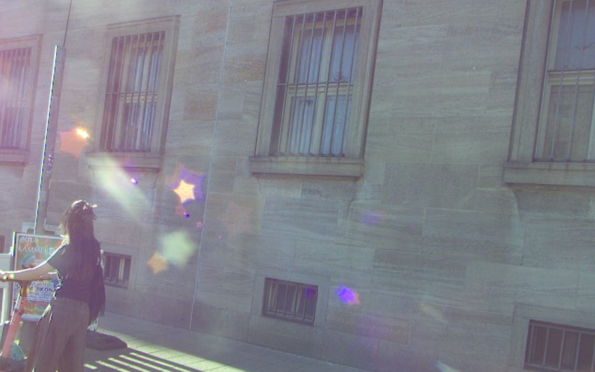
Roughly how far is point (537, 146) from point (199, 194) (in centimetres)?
459

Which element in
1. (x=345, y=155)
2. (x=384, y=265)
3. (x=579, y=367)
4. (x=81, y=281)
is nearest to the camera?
(x=81, y=281)

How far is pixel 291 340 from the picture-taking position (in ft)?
24.0

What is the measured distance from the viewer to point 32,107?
1036cm

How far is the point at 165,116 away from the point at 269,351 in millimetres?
3996

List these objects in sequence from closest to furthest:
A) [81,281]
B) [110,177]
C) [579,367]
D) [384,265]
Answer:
[81,281], [579,367], [384,265], [110,177]

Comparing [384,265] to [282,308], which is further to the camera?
[282,308]

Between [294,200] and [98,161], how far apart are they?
3772 mm

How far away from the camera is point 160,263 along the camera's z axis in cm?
852

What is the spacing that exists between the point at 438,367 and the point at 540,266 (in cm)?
156

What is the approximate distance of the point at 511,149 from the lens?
663cm

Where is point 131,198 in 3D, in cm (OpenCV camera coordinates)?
(-277, 19, 897)

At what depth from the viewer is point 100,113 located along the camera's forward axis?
9.52m

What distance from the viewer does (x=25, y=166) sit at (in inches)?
402

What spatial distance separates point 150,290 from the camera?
27.9ft

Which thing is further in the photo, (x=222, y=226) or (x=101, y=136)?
(x=101, y=136)

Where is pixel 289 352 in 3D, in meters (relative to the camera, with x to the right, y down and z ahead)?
(-0.11, 2.18, 7.31)

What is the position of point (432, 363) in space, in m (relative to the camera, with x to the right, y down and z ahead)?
(1.58, 2.03, 6.51)

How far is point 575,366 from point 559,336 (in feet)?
1.13

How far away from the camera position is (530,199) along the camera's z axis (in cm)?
645

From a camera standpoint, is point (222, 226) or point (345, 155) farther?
point (222, 226)

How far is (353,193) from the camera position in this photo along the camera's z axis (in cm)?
732

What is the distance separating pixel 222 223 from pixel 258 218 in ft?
2.10
